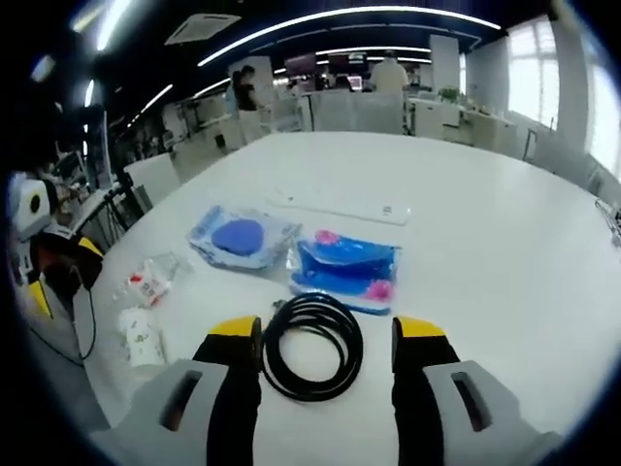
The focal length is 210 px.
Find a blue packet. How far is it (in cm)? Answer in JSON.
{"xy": [348, 267], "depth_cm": 24.7}
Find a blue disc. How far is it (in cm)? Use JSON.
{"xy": [240, 236], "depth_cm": 33.1}
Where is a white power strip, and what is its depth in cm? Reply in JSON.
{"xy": [340, 204], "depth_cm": 39.5}
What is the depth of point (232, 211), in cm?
39.6
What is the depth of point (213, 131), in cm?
409.5
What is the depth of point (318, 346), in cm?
19.1
